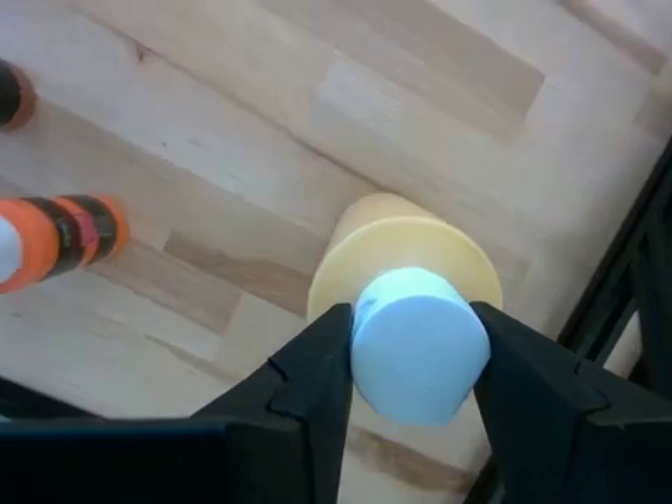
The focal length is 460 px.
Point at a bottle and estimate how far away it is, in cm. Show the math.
Pixel: (10, 242)
Edge pixels: (22, 199), (32, 283)
Size in pixels = sqrt((32 - 22)^2 + (283 - 199)^2) = 85 px
Actual size ≈ 3.0 cm
Depth = focal length * actual size / size in pixels = 460 * 3.0 / 85 = 16.2 cm
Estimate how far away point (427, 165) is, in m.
0.24
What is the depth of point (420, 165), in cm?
24.4
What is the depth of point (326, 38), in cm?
22.9
